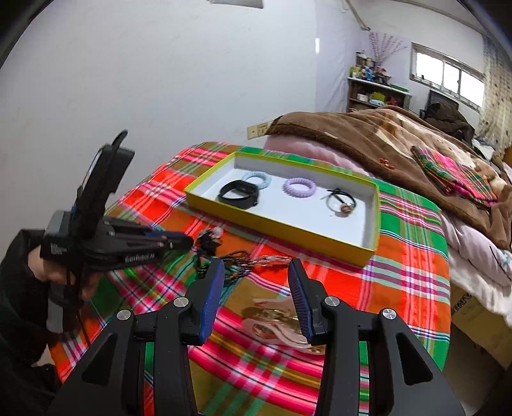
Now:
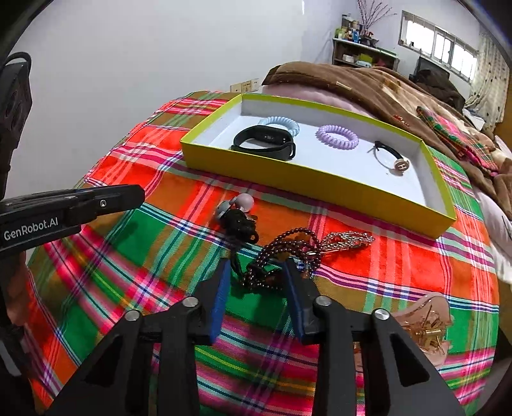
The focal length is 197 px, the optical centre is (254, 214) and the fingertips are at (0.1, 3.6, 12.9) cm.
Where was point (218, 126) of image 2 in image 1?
[213, 178]
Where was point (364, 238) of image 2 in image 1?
[284, 260]
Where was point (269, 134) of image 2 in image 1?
[244, 187]
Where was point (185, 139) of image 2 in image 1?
[188, 188]
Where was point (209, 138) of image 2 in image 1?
[205, 188]
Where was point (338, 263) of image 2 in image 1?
[265, 273]
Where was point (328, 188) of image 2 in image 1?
[270, 227]
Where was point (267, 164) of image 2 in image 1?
[233, 211]
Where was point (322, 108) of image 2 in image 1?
[293, 164]
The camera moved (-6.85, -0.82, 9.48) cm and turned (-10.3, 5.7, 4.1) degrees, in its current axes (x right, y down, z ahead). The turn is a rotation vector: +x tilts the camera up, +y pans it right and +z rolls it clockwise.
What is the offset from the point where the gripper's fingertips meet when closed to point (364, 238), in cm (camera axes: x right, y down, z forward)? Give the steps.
Same point in image 1: (284, 260)
Lens distortion: too large to triangulate
Depth ≈ 13.3 cm
Right of the camera ≈ 8.3 cm
Down from the camera ≈ 1.8 cm
Offset = (right, down, depth) - fingertips = (8.3, 1.8, 13.3) - (0.1, 3.6, 12.9) = (8.2, -1.8, 0.4) cm
Would the fingertips close on that exact spot? no
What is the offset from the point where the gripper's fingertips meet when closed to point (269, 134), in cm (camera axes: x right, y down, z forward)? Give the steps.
Same point in image 1: (244, 187)
Lens distortion: small
With the camera's turn undone = (244, 187) rotated by (10.3, -5.7, -4.1) degrees = (220, 151)
Disparity in x = 220 - 269 = -49 px
Pixels from centre = 220 - 254 = -34 px
Depth = (focal length * move right - pixels from centre * move ahead) / disparity = (197 * (-6.85) - (-34) * 9.48) / (-49) = (-1349.45 - (-322.32)) / (-49) = -1027.13 / (-49) = 21.0 cm
Right of the camera ≈ 1.7 cm
Down from the camera ≈ -9.1 cm
Offset = (right, down, depth) - fingertips = (1.7, -9.1, 21.0) - (0.1, 3.6, 12.9) = (1.6, -12.7, 8.1) cm
Would the fingertips close on that exact spot? no
